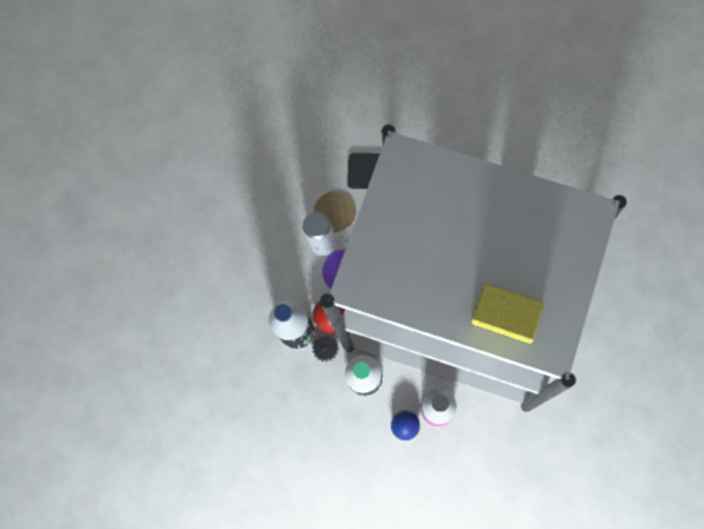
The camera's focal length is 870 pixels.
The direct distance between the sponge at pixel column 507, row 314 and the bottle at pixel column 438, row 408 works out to 0.34 m.
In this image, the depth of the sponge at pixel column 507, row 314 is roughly 1.21 m.
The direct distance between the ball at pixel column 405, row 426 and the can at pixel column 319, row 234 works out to 0.39 m.
